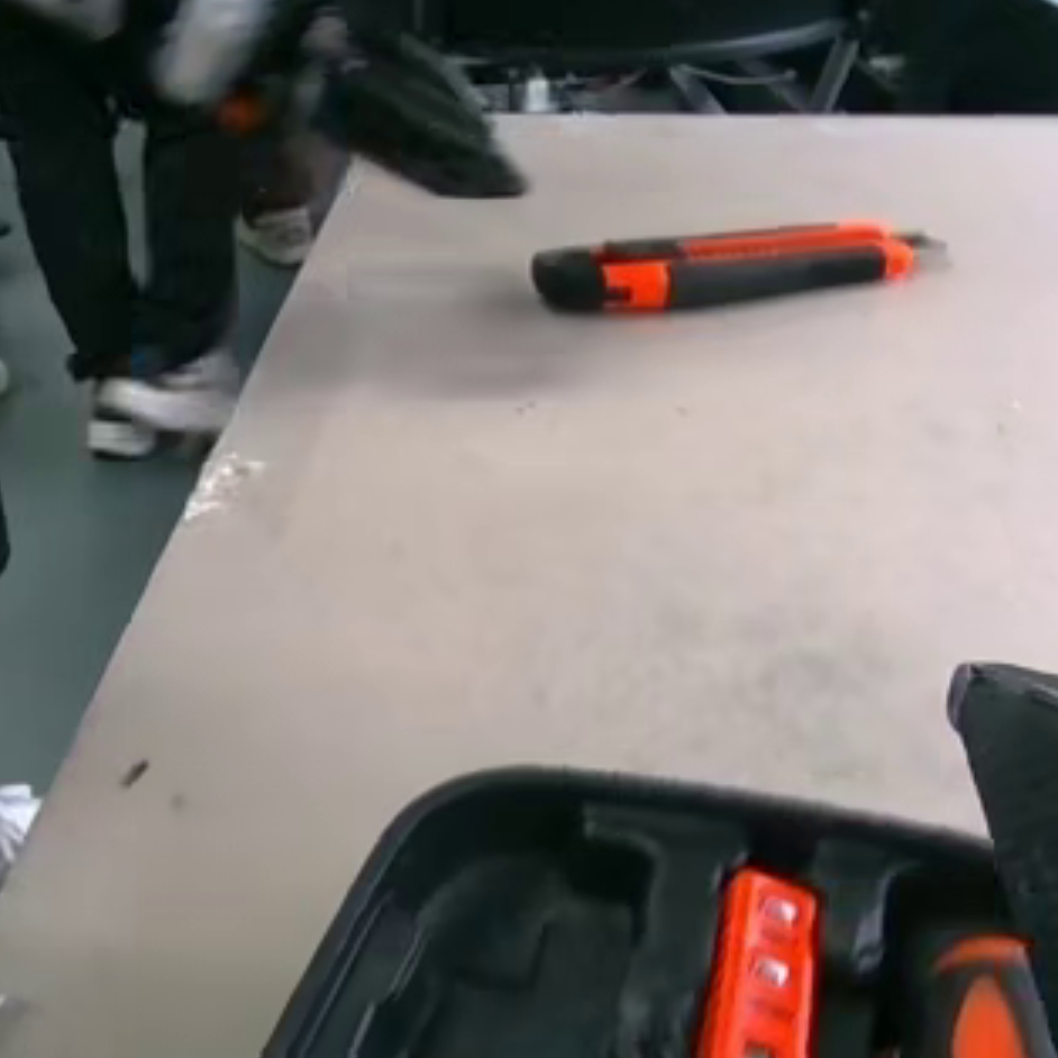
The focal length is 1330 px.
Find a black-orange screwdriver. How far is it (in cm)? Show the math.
Location: (726, 267)
Edge pixels: (537, 286), (933, 250)
Apparent span = sqrt((933 - 537)**2 + (286 - 250)**2) = 398 px
True span ~ 14.5 cm
Distance = focal length * true span / apparent span = 1330 * 14.5 / 398 = 48.5 cm
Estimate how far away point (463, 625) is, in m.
0.343
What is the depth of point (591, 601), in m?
0.344
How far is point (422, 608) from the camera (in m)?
0.351
